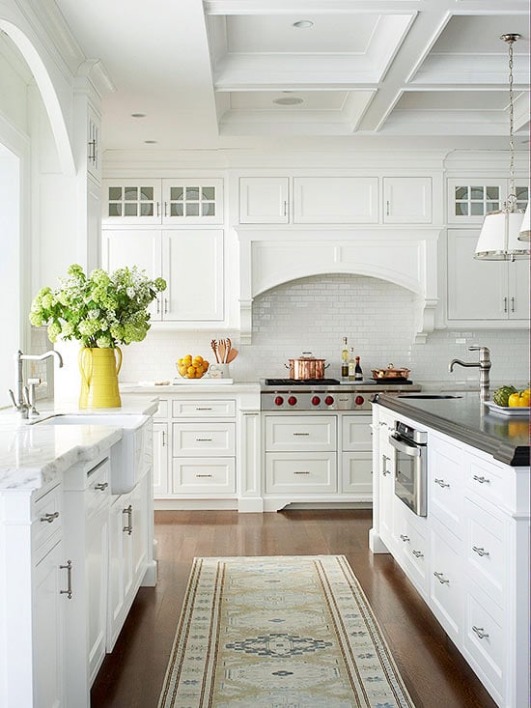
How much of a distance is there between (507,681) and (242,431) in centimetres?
376

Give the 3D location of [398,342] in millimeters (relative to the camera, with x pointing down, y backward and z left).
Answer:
(-97, -6816, -1110)

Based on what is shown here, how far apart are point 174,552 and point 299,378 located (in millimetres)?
1950

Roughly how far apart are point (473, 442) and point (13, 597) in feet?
5.22

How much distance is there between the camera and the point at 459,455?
3088 mm

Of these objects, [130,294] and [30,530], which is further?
[130,294]

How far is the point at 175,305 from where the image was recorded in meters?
6.42

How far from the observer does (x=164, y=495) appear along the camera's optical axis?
242 inches

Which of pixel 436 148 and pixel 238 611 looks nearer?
pixel 238 611

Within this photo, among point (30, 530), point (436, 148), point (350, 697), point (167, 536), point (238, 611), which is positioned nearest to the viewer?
point (30, 530)

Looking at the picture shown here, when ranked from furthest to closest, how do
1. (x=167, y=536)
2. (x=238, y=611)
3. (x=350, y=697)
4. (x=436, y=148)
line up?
1. (x=436, y=148)
2. (x=167, y=536)
3. (x=238, y=611)
4. (x=350, y=697)

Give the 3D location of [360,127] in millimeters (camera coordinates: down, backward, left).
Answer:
(-1595, -5730, -669)

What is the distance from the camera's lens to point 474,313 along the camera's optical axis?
6.51m

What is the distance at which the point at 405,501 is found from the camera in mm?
3930

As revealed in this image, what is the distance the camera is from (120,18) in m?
3.76

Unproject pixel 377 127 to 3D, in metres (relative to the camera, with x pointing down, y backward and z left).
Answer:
(-1.60, -5.76, -0.79)

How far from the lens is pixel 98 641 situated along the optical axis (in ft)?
9.53

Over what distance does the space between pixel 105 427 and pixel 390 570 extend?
209cm

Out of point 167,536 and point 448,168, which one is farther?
point 448,168

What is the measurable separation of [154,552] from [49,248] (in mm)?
1785

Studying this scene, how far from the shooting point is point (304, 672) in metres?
3.10

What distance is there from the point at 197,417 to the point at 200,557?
152cm

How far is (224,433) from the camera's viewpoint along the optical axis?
6164mm
